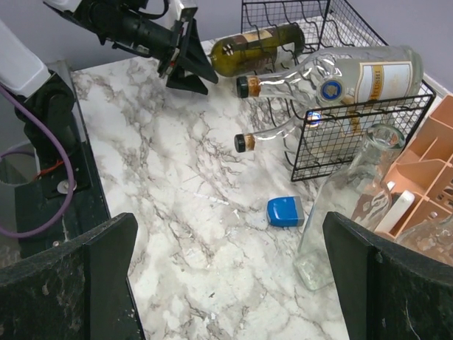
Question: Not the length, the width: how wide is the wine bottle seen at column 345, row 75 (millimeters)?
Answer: 79

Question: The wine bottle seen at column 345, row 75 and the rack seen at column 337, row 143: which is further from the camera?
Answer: rack

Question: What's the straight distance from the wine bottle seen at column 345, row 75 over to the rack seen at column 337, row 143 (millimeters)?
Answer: 132

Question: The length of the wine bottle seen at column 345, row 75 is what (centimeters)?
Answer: 25.3

